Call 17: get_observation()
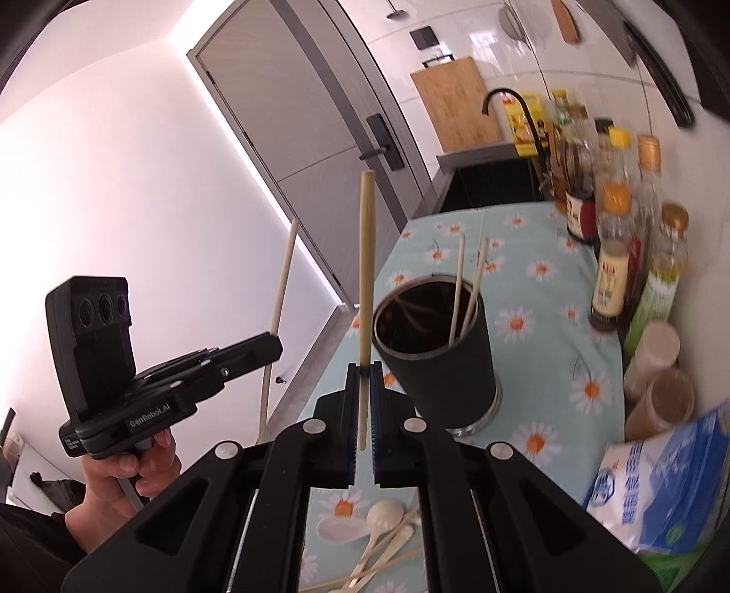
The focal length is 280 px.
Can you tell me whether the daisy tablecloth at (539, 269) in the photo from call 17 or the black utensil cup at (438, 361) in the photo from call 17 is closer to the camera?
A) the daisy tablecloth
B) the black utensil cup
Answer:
B
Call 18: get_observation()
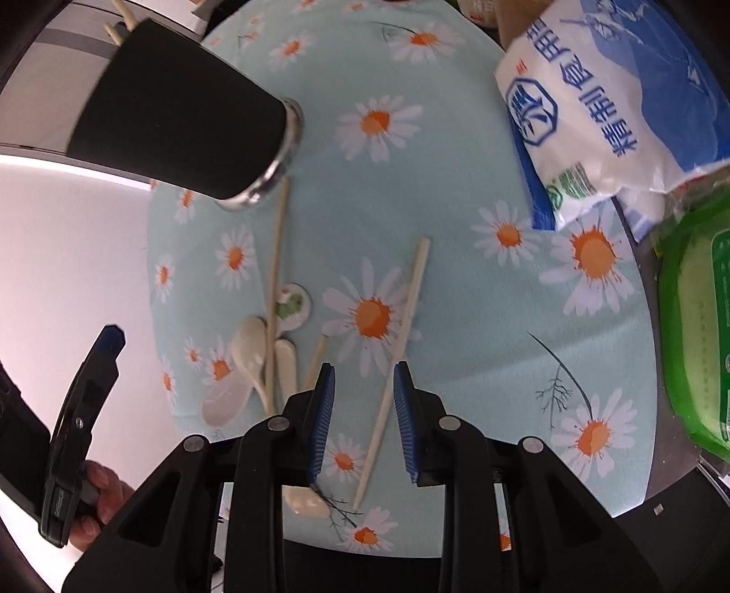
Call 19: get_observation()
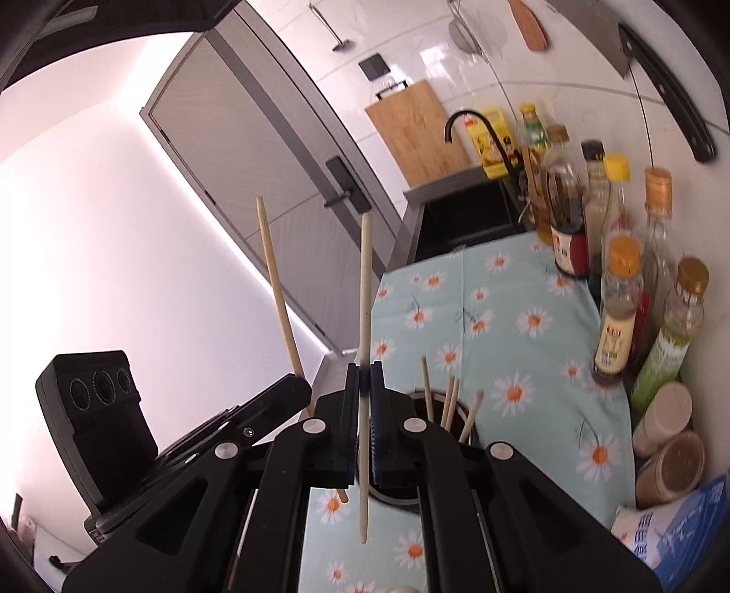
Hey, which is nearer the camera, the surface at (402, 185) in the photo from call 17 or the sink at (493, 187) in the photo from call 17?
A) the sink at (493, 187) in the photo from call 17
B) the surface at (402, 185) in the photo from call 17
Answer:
A
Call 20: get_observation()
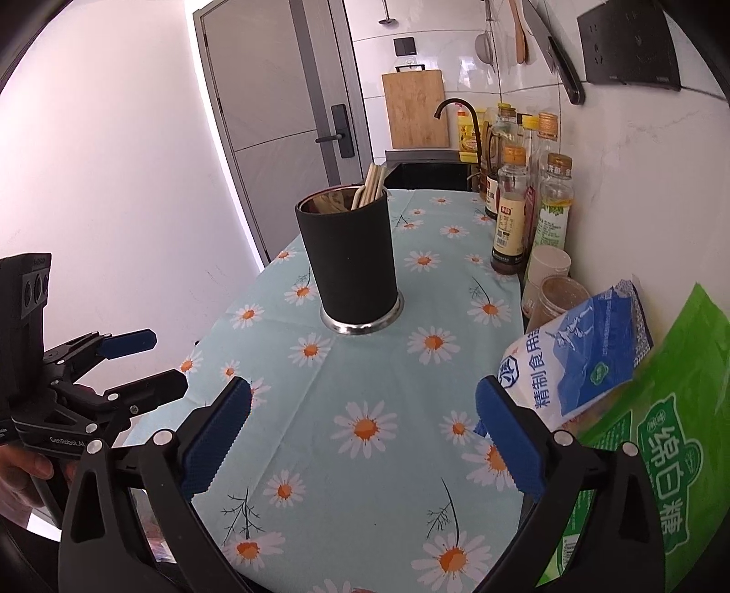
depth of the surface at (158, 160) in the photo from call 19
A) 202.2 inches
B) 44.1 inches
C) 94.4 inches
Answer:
B
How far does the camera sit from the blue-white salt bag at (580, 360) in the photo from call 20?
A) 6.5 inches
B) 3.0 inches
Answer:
A
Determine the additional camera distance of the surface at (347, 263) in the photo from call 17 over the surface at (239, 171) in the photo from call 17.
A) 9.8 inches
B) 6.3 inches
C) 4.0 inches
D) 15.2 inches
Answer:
D
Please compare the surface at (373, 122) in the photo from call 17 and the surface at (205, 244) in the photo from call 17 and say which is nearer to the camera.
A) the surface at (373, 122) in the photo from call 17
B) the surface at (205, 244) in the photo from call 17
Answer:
A
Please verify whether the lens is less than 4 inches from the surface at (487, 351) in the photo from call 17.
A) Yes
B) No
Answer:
B
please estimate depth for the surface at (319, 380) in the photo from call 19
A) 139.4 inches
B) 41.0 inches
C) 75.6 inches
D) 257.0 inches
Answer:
C
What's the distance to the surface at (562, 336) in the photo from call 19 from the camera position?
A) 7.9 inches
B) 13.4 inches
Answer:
B
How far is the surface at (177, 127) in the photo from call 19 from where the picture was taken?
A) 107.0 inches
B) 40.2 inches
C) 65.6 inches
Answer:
B
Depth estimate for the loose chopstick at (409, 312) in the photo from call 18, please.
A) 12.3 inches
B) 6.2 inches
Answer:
B
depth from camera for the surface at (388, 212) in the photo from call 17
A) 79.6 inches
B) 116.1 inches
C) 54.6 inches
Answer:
C
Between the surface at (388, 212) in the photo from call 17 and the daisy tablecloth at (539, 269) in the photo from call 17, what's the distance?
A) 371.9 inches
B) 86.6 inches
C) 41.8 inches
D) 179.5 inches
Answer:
C
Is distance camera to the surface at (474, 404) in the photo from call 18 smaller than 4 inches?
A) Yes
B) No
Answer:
B
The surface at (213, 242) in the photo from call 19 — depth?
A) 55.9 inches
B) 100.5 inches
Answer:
A
